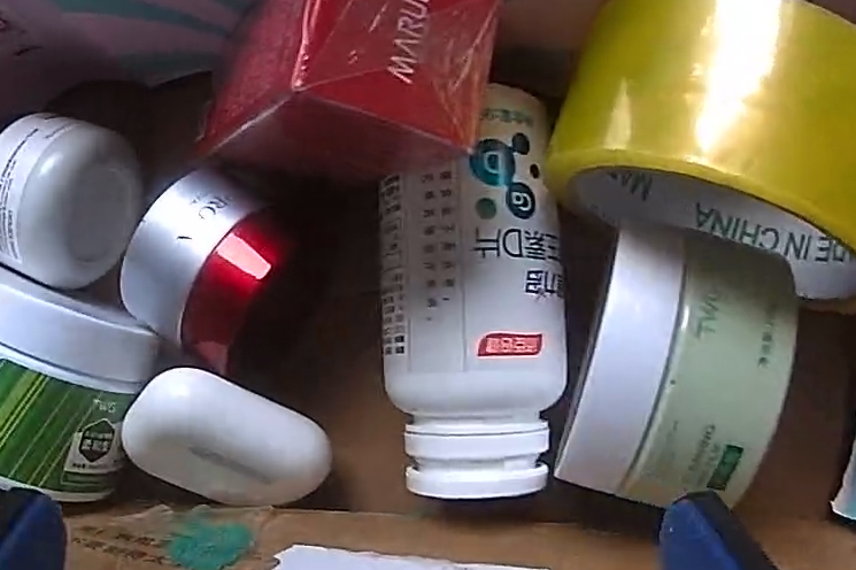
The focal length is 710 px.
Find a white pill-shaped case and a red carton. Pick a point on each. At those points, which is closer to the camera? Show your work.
White pill-shaped case: at (232, 438), depth ~ 18.1 cm
Red carton: at (359, 53), depth ~ 12.7 cm
Comparison: 12.7 < 18.1
Closer: red carton
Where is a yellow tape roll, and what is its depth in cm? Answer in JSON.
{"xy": [749, 133], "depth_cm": 11.1}
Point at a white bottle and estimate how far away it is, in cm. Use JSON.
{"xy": [473, 294], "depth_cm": 16.4}
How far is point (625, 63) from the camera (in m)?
0.131
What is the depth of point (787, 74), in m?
0.108
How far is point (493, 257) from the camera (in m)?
0.164
